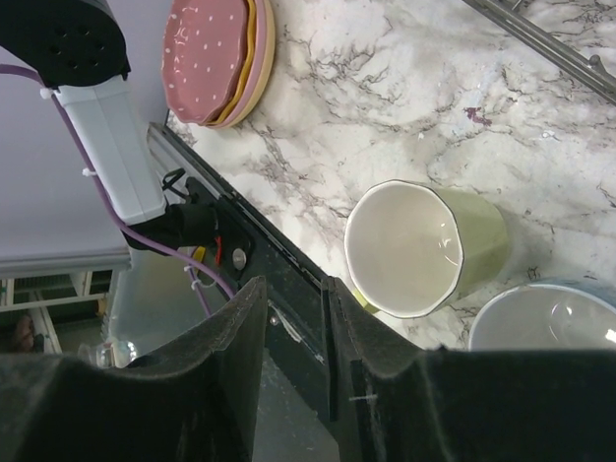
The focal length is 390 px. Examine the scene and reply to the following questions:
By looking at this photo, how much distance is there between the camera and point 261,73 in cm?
45.6

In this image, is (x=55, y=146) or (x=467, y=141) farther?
(x=55, y=146)

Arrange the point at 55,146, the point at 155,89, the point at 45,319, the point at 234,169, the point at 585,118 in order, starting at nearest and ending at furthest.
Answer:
the point at 585,118 < the point at 234,169 < the point at 55,146 < the point at 155,89 < the point at 45,319

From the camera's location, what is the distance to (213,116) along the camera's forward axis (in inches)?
19.27

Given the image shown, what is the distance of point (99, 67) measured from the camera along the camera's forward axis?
288 mm

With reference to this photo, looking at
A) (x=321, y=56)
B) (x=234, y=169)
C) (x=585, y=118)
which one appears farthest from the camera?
(x=234, y=169)

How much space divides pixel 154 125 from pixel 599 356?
0.806 m

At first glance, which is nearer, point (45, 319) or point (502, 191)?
point (502, 191)

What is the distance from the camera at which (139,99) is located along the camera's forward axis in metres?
0.707

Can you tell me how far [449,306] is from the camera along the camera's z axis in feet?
1.085

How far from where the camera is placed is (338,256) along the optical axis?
0.419 metres

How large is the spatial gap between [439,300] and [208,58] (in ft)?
1.439

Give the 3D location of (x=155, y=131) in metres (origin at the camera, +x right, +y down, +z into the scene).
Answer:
(-0.288, -0.188, 0.732)

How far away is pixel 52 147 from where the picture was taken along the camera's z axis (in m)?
0.662

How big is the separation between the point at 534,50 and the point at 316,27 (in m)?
0.239

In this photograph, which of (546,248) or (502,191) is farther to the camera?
(502,191)

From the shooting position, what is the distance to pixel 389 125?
0.367 meters

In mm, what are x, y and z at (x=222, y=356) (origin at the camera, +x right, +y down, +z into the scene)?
(-17, 25, 77)

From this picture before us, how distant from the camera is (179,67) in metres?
0.551

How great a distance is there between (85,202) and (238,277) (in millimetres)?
411

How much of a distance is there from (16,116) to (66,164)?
10.6 centimetres

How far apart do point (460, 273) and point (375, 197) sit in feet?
0.236

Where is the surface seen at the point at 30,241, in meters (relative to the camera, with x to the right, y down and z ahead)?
(-0.526, 0.021, 0.725)
